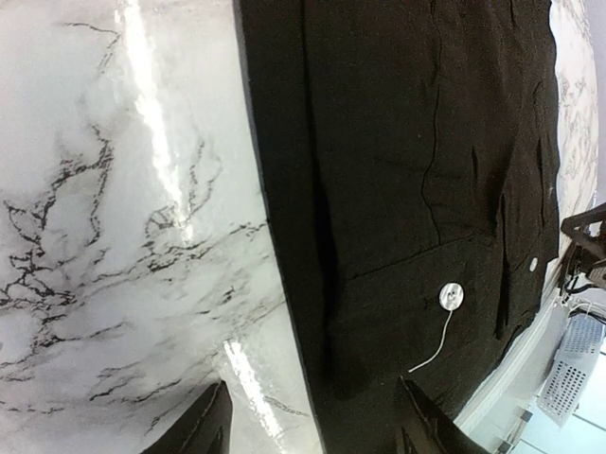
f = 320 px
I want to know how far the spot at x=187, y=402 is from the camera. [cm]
approx. 8.8 cm
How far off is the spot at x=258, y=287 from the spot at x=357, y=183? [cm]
approx. 4.5 cm
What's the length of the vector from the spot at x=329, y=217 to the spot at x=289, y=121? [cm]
approx. 3.2 cm
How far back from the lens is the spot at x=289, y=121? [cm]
approx. 8.4 cm
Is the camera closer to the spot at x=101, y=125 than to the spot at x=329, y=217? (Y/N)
Y
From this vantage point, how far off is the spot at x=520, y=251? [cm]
approx. 18.7 cm
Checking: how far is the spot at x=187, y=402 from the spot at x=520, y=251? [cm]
approx. 21.4 cm
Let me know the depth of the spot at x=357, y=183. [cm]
approx. 10.0 cm
